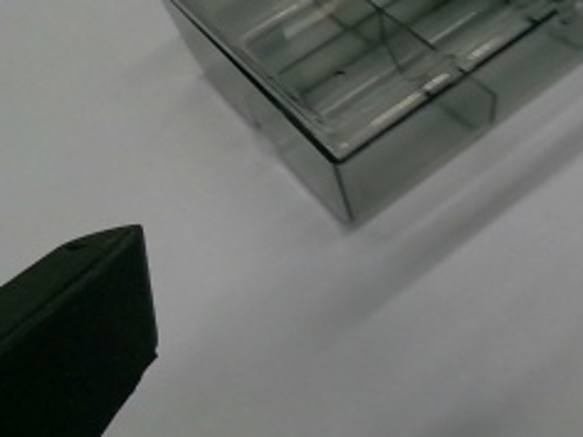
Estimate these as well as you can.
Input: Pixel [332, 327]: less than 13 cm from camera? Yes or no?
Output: No.
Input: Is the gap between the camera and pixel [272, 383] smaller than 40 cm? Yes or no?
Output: Yes.
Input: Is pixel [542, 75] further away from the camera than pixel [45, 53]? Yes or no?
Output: No.
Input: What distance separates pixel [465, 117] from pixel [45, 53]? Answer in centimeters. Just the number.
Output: 20.8
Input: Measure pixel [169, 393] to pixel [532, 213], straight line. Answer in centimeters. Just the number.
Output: 13.2
